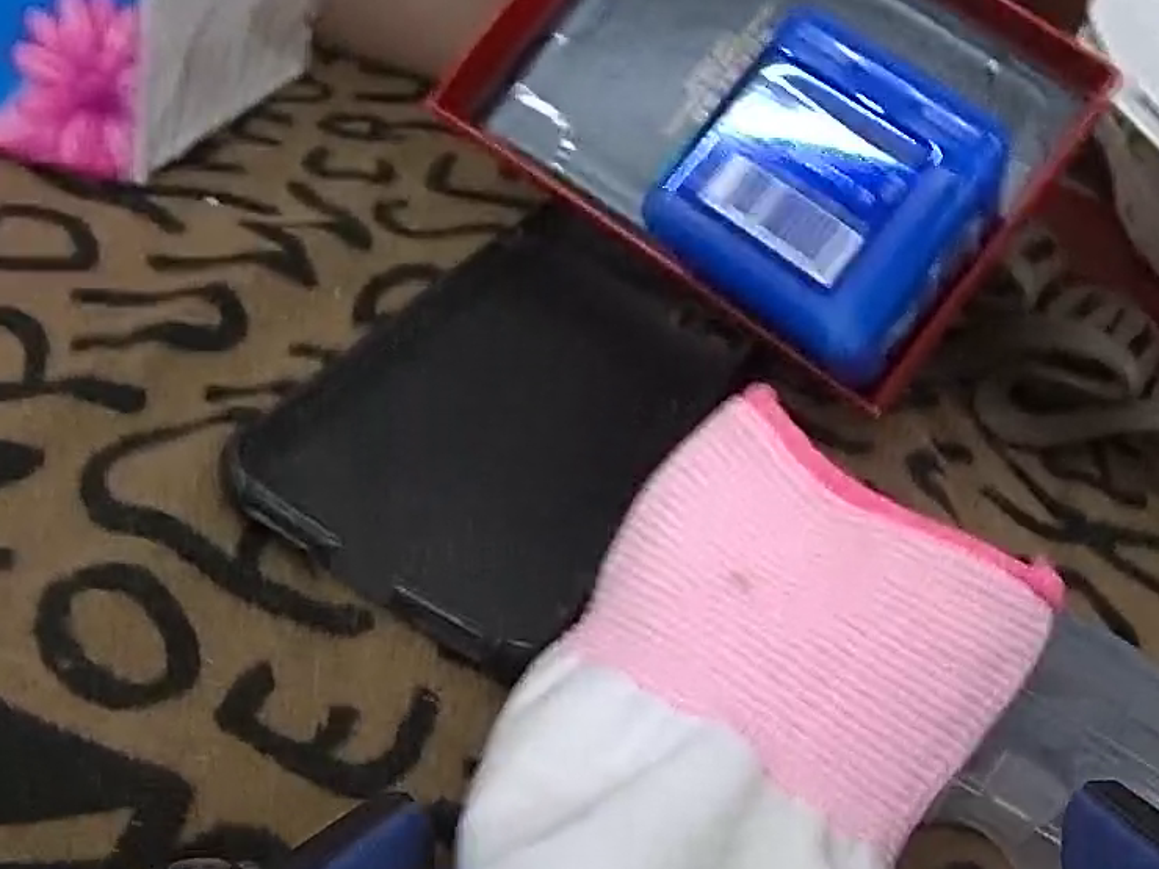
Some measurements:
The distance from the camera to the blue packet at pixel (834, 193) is 0.216 meters.
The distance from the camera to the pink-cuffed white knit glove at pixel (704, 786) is 0.147 meters.
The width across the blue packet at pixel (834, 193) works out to 0.056 meters.
